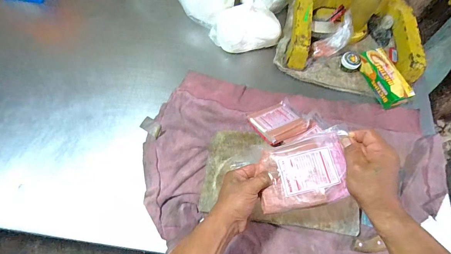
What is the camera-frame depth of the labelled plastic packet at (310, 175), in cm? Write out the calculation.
Edges: (259, 165), (346, 165)
Physical span across the line of sight ≈ 14.0 cm
Span in the image = 346 - 259 = 87 px
Focal length ≈ 270 px
Depth = focal length × physical span / span in the image = 270 × 14.0 / 87 = 43.4 cm
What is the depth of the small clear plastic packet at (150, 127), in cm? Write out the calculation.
Edges: (142, 121), (160, 133)
Physical span across the line of sight ≈ 5.2 cm
Span in the image = √((160 - 142)² + (133 - 121)²) = 22 px
Depth = focal length × physical span / span in the image = 270 × 5.2 / 22 = 63.8 cm
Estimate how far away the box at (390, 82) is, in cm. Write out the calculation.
Edges: (363, 51), (401, 104)
Physical span across the line of sight ≈ 17.3 cm
Span in the image = √((401 - 363)² + (104 - 51)²) = 65 px
Depth = focal length × physical span / span in the image = 270 × 17.3 / 65 = 71.9 cm
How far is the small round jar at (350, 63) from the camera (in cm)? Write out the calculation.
Edges: (350, 51), (350, 72)
Physical span across the line of sight ≈ 5.9 cm
Span in the image = 72 - 51 = 21 px
Depth = focal length × physical span / span in the image = 270 × 5.9 / 21 = 75.9 cm
